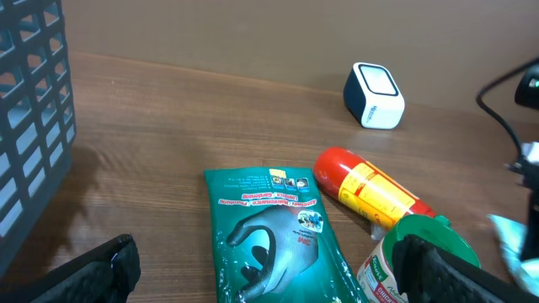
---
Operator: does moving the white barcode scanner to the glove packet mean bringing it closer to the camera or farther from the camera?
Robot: Closer
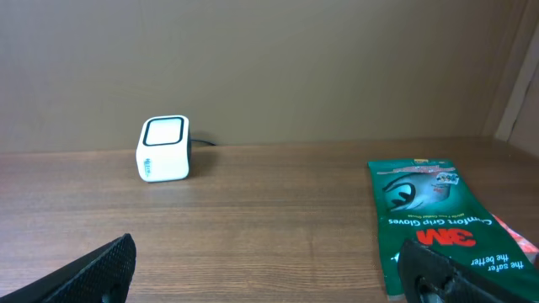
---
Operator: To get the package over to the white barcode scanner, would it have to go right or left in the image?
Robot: Left
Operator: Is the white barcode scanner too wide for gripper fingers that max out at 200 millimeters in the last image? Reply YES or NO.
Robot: NO
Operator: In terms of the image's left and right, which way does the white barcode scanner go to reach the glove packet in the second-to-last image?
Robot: Left
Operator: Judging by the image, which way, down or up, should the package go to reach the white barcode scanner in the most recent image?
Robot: Up
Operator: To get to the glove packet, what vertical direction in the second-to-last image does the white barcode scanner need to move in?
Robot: Down
